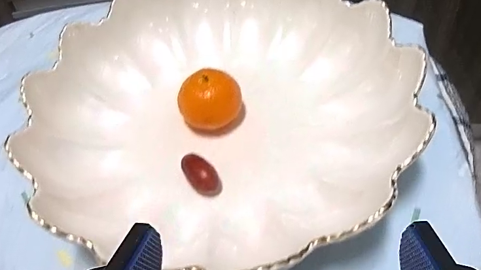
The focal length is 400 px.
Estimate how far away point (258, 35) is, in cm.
34.7
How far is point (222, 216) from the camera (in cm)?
25.1
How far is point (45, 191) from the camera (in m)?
0.209
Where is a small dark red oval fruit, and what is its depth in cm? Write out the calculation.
Position in the image: (199, 172)
Edge pixels: (183, 157), (218, 192)
Span in pixels = sqrt((218 - 183)^2 + (192 - 157)^2) = 49 px
Actual span ≈ 3.3 cm
Depth = focal length * actual span / span in pixels = 400 * 3.3 / 49 = 26.9 cm
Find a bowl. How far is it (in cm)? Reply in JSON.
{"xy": [326, 134], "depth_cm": 29.3}
